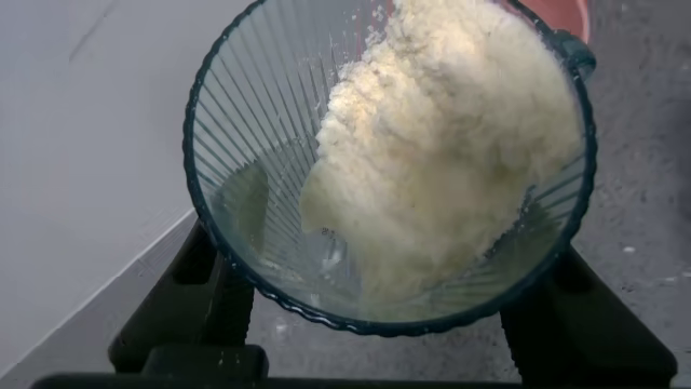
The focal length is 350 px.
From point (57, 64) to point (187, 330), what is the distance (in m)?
0.365

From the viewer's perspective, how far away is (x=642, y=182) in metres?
0.219

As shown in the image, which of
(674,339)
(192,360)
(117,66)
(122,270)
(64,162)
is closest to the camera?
(192,360)

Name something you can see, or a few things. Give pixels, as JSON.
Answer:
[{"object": "tilted ribbed cup", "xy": [248, 130]}]

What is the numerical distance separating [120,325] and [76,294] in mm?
123

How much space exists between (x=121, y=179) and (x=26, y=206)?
0.115 metres

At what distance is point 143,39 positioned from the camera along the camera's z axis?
32.2cm

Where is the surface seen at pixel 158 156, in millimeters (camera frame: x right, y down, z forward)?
(-221, -45, 425)

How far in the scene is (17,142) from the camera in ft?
1.180

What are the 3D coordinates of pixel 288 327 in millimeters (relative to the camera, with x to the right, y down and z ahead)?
(-50, 136, 351)

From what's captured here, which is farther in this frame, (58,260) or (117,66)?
(58,260)

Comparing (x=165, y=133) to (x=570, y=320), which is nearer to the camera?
(x=570, y=320)

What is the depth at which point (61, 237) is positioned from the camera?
48.0cm

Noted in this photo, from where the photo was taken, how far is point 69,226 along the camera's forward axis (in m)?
0.469

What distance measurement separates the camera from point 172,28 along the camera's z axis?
323 mm

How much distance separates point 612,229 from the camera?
221 mm

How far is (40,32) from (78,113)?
0.273ft

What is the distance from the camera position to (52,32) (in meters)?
0.297
